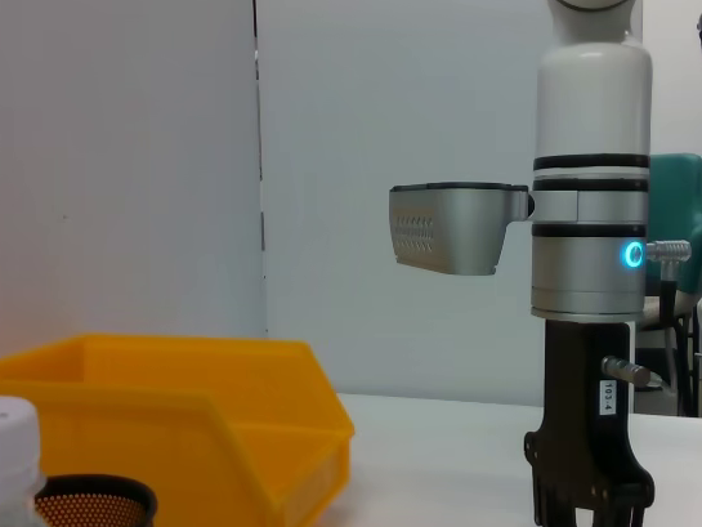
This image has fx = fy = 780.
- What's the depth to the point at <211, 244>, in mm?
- 788 mm
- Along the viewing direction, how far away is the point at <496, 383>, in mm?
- 825 mm
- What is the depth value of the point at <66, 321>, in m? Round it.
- 0.59 m
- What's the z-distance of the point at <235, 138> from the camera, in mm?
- 831 mm
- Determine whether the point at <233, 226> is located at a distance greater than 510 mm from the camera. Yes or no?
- yes
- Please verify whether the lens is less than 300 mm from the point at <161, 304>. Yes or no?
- no
